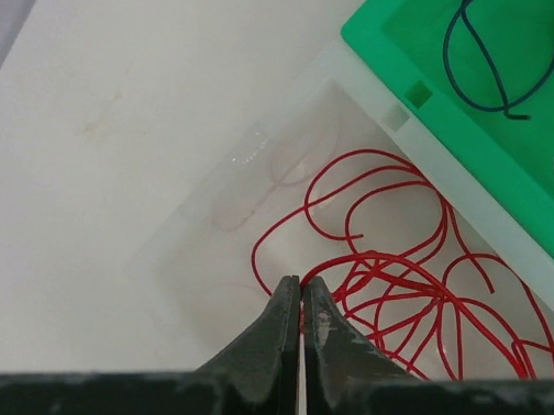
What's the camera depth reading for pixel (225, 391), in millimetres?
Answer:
34 millimetres
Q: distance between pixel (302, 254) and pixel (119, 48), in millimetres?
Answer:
168 millimetres
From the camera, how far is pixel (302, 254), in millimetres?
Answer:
243 millimetres
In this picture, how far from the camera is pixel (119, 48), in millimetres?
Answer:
294 millimetres
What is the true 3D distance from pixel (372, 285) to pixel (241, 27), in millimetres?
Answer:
154 millimetres
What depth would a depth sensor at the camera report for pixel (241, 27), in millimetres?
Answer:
261 millimetres
